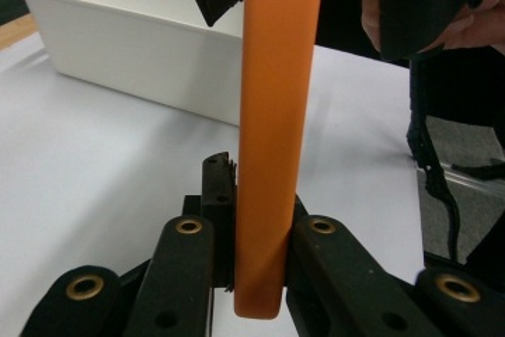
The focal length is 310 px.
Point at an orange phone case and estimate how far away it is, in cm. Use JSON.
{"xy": [279, 21], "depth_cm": 5.9}
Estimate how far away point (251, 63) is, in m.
0.063
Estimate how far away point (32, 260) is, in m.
0.205
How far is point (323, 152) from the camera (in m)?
0.296
